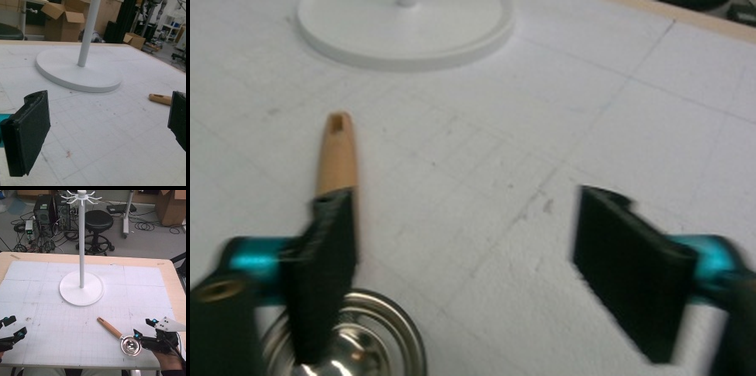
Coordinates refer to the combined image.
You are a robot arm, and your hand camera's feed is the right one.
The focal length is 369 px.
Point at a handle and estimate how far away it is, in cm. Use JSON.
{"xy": [336, 155], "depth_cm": 21.3}
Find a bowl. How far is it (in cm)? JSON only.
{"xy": [349, 368], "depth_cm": 14.9}
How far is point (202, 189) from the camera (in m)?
0.22
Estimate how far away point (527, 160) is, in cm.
23.4
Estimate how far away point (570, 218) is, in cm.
20.6
